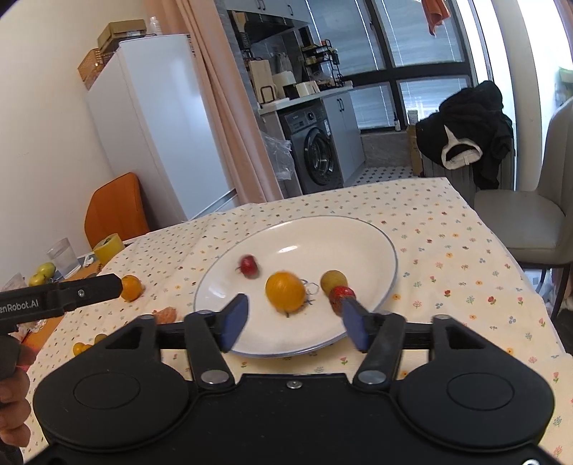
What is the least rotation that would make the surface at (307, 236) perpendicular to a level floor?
50 deg
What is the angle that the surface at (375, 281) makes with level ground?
40 deg
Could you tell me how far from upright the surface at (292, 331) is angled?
90 deg
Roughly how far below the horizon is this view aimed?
26 deg
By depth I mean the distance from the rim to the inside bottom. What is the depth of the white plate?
0.03 metres
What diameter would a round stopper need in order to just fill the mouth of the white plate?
0.19 metres
